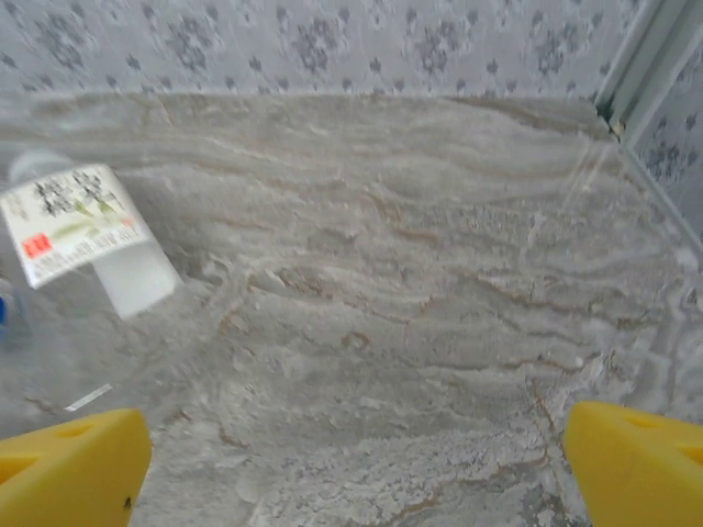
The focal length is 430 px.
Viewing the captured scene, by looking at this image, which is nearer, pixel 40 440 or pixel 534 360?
pixel 40 440

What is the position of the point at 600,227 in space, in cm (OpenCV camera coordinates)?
(17.5, -2.6, 30.2)

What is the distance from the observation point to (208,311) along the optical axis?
0.249m

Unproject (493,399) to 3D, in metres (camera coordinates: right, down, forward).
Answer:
(0.072, 0.070, 0.220)

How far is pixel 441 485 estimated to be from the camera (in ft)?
0.634

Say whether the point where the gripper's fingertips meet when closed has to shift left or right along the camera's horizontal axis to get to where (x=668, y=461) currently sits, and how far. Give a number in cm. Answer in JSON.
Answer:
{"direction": "right", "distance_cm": 4.7}

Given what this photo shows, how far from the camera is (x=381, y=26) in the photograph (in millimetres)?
387

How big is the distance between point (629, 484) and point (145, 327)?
0.771ft

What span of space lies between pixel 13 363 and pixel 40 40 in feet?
1.055

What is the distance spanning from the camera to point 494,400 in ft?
0.720

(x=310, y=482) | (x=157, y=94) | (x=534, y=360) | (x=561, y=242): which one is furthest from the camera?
(x=157, y=94)

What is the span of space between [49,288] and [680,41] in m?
0.527

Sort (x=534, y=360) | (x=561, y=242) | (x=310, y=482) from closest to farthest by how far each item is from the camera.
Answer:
(x=310, y=482)
(x=534, y=360)
(x=561, y=242)

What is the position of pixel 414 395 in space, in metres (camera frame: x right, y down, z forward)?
(0.032, 0.068, 0.220)

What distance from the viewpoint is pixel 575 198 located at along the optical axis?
322 mm

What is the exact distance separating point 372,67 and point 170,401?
0.347 meters

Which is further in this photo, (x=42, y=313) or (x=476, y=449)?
(x=42, y=313)

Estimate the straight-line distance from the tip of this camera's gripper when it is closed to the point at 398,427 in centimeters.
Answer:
12.6

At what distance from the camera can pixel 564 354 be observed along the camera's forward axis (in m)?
0.237

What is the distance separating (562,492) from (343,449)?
10.2 cm

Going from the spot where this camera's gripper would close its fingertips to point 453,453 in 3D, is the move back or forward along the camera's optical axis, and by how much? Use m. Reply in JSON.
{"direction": "forward", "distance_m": 0.109}

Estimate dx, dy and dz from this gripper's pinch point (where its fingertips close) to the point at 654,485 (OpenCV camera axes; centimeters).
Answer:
(4.7, 0.0, -2.5)

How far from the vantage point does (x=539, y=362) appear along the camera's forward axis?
233 millimetres

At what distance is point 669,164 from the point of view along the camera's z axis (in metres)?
0.396

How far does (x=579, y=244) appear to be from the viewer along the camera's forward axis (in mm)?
291

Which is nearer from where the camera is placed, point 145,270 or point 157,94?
point 145,270
